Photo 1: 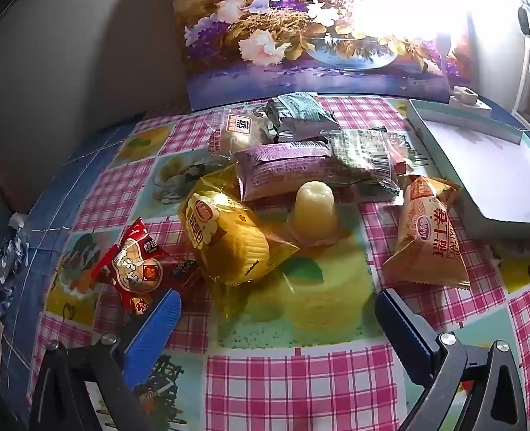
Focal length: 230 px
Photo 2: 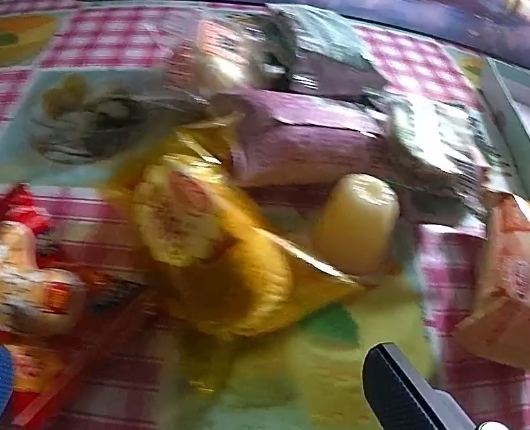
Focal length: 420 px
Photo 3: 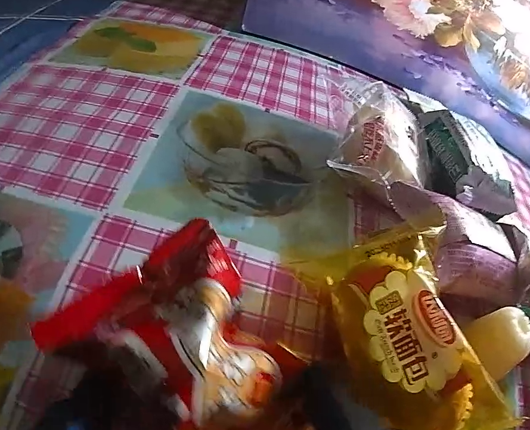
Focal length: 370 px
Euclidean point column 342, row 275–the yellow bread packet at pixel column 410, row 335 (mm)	34
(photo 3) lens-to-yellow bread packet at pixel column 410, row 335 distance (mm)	111
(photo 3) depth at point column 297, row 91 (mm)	289
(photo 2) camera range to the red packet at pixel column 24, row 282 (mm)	122
